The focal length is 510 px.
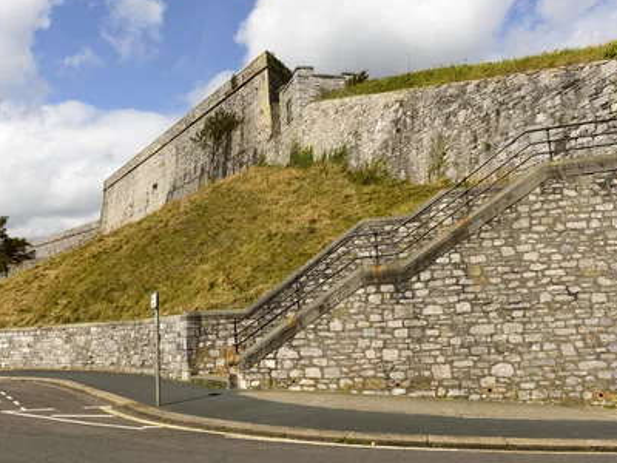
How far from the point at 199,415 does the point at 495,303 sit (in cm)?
652

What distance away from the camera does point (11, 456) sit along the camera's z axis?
632cm

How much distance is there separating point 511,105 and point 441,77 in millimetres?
5137

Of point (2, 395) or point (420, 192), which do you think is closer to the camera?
point (2, 395)

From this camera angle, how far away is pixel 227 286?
1814 centimetres

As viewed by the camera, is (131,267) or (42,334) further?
(131,267)

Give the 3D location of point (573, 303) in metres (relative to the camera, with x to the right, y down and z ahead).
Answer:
(5.42, 1.47, 10.86)

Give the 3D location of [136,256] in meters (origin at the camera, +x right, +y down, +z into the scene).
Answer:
(-8.58, 1.26, 24.86)

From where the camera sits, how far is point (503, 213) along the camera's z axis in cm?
1137

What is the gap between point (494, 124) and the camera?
18263 millimetres

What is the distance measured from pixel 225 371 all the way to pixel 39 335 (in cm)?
1052

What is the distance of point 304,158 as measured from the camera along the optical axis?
26.6 m

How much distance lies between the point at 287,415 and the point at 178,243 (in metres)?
16.5

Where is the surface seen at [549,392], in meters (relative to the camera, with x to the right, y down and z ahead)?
(4.83, 3.24, 10.60)

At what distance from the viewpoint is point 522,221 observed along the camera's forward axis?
1126 cm

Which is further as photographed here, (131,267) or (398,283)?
(131,267)

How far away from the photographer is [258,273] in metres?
18.1

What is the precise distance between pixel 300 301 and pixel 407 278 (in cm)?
376

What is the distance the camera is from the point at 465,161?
18.9 metres

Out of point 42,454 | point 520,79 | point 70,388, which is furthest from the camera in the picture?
point 520,79

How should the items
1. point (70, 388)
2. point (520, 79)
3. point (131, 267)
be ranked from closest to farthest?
point (70, 388) < point (520, 79) < point (131, 267)

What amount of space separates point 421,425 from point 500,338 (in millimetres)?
3516

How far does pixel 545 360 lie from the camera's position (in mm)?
10742
